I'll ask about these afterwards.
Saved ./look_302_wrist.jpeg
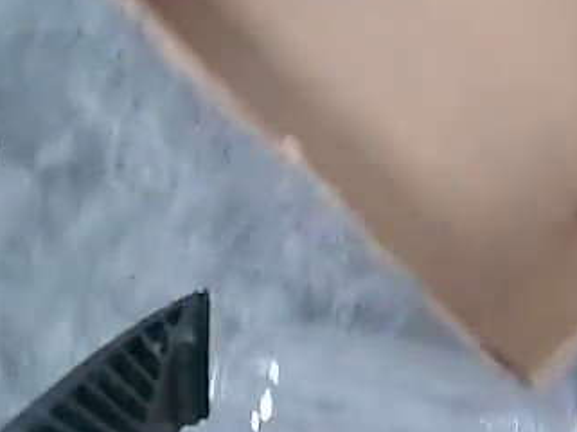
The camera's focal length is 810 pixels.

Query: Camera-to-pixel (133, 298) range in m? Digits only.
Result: 0.249
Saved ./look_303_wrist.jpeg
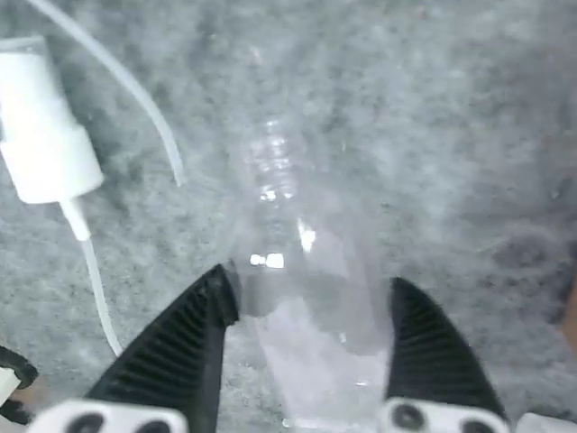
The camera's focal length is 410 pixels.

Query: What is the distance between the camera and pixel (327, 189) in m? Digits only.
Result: 0.129
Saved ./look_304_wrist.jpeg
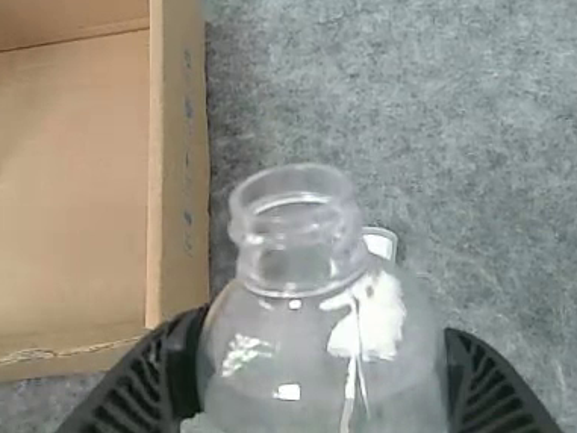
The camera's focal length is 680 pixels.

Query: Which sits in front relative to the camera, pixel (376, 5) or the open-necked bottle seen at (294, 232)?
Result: open-necked bottle seen at (294, 232)
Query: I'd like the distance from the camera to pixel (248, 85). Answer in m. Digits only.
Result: 0.318
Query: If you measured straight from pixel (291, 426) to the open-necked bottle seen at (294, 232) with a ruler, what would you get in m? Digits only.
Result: 0.034
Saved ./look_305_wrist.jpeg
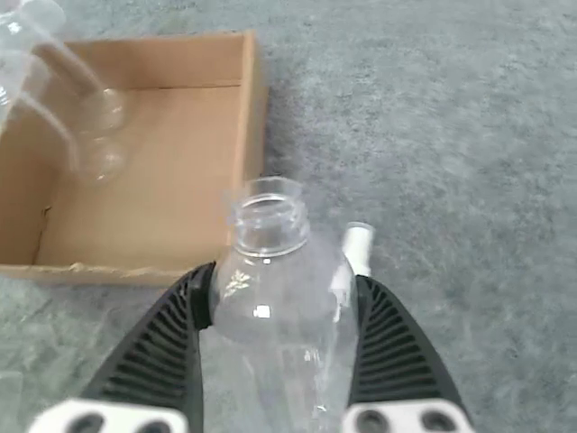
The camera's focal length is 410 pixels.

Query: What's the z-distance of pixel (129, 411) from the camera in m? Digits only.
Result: 0.077
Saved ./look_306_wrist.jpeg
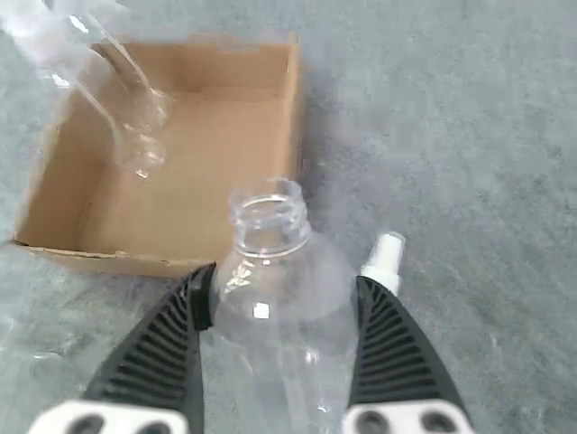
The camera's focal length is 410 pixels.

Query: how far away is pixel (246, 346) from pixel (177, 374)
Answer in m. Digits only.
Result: 0.030
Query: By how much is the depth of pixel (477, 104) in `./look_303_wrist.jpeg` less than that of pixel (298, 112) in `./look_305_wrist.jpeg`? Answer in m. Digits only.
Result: 0.199
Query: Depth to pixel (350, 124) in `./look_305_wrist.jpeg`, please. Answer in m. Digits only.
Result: 0.304
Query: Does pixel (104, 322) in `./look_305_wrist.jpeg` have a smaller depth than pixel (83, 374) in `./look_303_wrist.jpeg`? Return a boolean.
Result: false
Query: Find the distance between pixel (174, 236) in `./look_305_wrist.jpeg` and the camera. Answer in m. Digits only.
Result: 0.280
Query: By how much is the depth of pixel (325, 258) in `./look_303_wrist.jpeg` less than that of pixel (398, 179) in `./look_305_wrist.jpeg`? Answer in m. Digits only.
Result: 0.155
